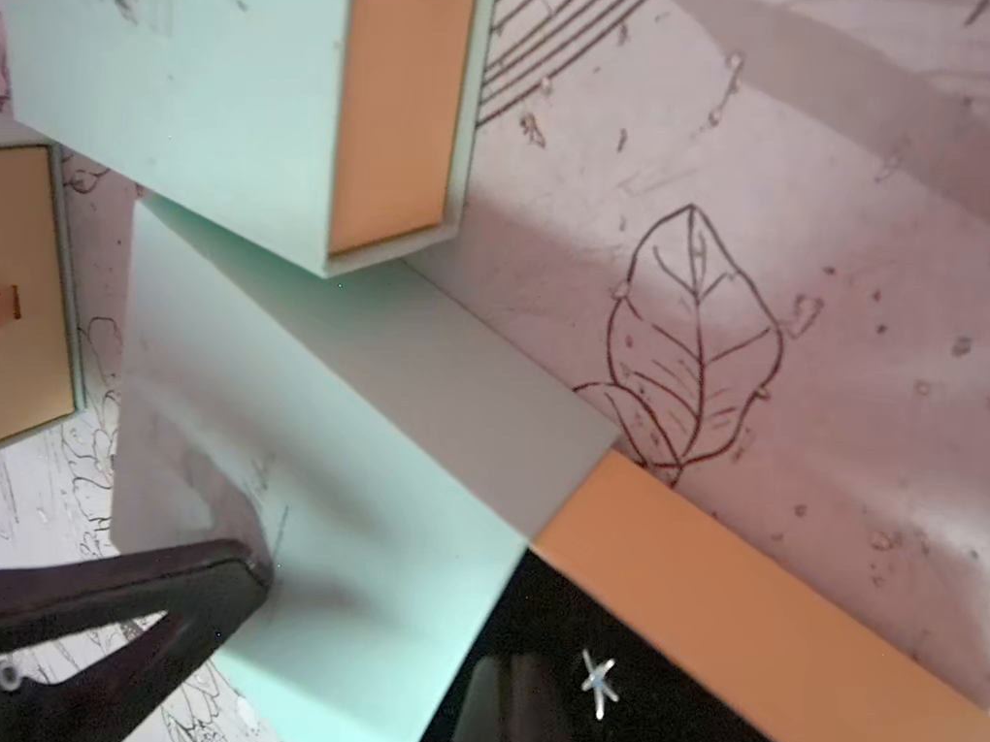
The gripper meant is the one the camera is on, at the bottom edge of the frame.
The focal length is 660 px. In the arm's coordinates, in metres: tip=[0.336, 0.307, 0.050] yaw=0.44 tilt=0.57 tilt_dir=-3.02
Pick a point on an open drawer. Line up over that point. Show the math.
Open drawer: at (754, 581)
Going straight down, the gripper lands at: (570, 619)
Offset right in the image ≈ 0.026 m
Offset up in the image ≈ 0.011 m
Image right, in the arm's axes = (cos(yaw), sin(yaw)) = (cos(0.44), sin(0.44)) = (0.905, 0.426)
Image up, in the arm's axes = (-sin(yaw), cos(yaw)) = (-0.426, 0.905)
Move = offset right * image right + offset up * image up = 0.026 * (0.905, 0.426) + 0.011 * (-0.426, 0.905) = (0.019, 0.021) m
New position = tip + move = (0.336, 0.307) + (0.019, 0.021) = (0.355, 0.328) m
Distance to move = sqrt(0.019^2 + 0.021^2) = 0.028 m
Lined up to begin with (within 0.02 m)? 0.028 >= 0.02, so no
